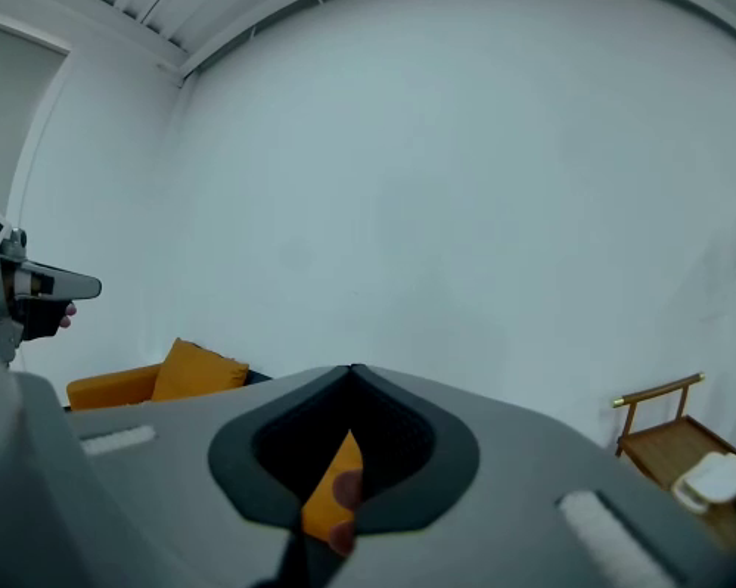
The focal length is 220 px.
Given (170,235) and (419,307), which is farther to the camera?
(170,235)

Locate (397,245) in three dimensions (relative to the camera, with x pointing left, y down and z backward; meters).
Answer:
(-0.094, -0.152, -0.688)

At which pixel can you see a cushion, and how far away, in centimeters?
[198,372], 73.5 centimeters

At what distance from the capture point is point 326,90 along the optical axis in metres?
0.755

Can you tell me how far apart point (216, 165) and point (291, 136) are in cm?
53.9

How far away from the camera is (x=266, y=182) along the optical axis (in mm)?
859

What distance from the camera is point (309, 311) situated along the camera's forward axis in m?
0.781

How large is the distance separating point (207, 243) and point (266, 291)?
51.5 cm

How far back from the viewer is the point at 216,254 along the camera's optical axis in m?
0.961

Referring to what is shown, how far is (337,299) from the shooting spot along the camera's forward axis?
74.7 centimetres

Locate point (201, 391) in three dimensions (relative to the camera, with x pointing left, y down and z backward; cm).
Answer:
(59.9, 37.7, -68.3)

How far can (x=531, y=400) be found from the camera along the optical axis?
0.585 metres

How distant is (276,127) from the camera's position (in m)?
0.841

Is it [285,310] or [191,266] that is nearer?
[285,310]

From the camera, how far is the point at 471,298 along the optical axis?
63.5cm

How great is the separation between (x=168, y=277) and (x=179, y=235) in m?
0.285

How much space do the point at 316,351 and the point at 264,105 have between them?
126.1 centimetres
